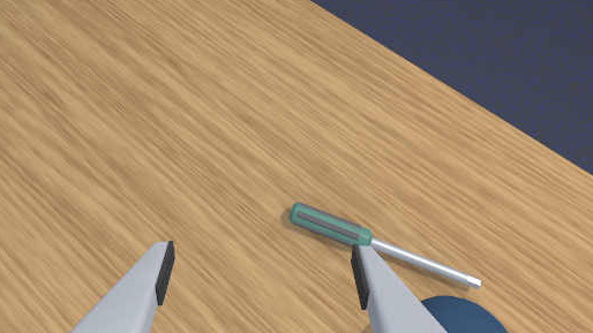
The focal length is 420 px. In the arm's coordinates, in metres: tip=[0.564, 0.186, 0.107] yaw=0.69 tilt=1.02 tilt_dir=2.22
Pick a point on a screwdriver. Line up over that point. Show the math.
Screwdriver: pixel (363, 236)
Spot straight below the gripper: (244, 315)
Offset right in the picture: about 0.085 m
Offset up in the picture: about 0.052 m
Picture right, in the arm's axes = (cos(yaw), sin(yaw)) = (cos(0.69), sin(0.69)) = (0.771, 0.637)
Picture up, in the arm's axes = (-sin(yaw), cos(yaw)) = (-0.637, 0.771)
Move = offset right * picture right + offset up * picture up = 0.085 * (0.771, 0.637) + 0.052 * (-0.637, 0.771) = (0.032, 0.094) m
Goal = tip + move = (0.564, 0.186) + (0.032, 0.094) = (0.596, 0.280) m
Distance to move = sqrt(0.032^2 + 0.094^2) = 0.099 m
Already lined up (within 0.02 m)? 0.099 >= 0.02, so no
